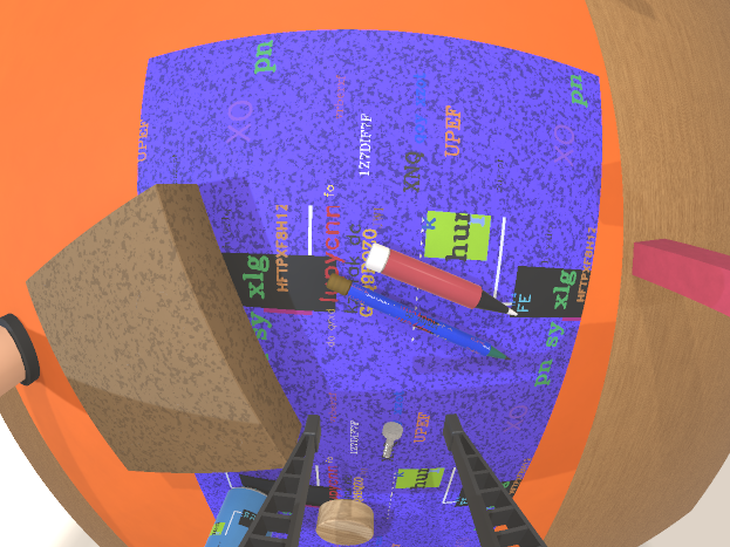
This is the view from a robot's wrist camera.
- So which is further, the cylinder at pixel (x=345, y=522) or the marker at pixel (x=431, y=279)?
- I think the cylinder.
- How far is the pen at pixel (x=411, y=316) from me, looking through this camera?
- It's about 186 millimeters away.
- Depth check: is the box at pixel (x=163, y=341) in front of the spot at (x=577, y=236) from the camera's point of view? Reply YES or NO.
- YES.
- Could you estimate how far the spot at (x=162, y=351) is from the camera?
- It's roughly 156 millimeters from the lens.
- whats closer to the camera the spot at (x=196, y=282) or the spot at (x=640, y=383)
- That would be the spot at (x=196, y=282).
- What's the depth of the spot at (x=507, y=259) in this frame?
- Depth: 186 millimeters.
